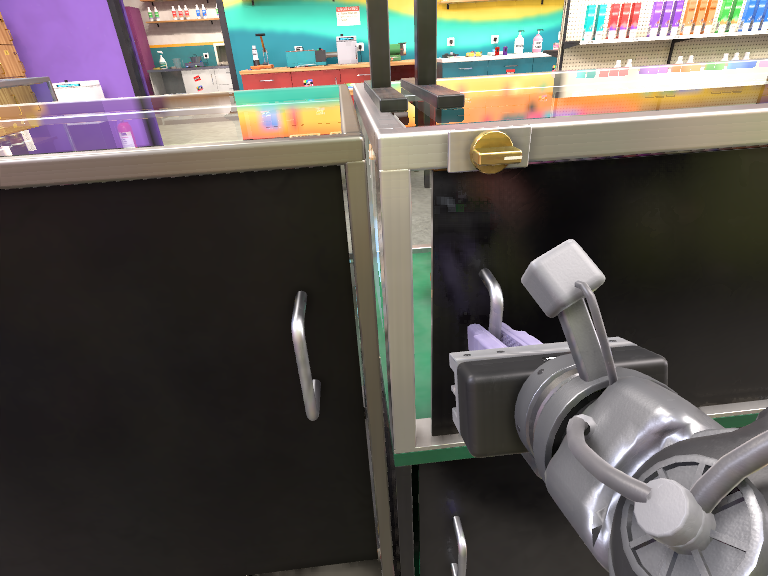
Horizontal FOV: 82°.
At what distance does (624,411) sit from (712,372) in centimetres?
39.4

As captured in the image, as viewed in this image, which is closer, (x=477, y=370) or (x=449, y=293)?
(x=477, y=370)

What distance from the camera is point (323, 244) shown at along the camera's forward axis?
364 millimetres

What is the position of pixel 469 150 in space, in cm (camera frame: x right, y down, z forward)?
(6.1, -9.7, 31.1)

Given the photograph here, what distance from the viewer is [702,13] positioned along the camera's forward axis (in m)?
3.13

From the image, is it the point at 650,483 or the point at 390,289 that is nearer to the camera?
the point at 650,483

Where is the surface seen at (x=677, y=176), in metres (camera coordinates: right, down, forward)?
(0.234, -0.089, 0.350)

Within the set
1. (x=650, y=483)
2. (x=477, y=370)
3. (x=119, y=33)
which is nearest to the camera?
(x=650, y=483)

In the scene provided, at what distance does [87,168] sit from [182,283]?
11.0 centimetres

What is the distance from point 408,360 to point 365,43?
217.53 inches

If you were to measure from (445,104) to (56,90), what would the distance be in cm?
587.6

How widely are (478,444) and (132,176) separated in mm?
283

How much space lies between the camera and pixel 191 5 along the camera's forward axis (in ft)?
23.68

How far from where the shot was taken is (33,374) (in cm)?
39.7

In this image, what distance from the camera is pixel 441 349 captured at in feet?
1.35

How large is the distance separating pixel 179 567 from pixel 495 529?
0.40 metres

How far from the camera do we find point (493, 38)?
17.014ft

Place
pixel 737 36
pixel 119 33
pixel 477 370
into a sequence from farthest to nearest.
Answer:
pixel 119 33, pixel 737 36, pixel 477 370

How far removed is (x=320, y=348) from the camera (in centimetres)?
41.4

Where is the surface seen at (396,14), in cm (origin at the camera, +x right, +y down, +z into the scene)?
(14.2, -310.9, 498.5)

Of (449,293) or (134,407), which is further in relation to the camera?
(134,407)

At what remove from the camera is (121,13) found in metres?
4.82

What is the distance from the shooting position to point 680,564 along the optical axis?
0.362 feet
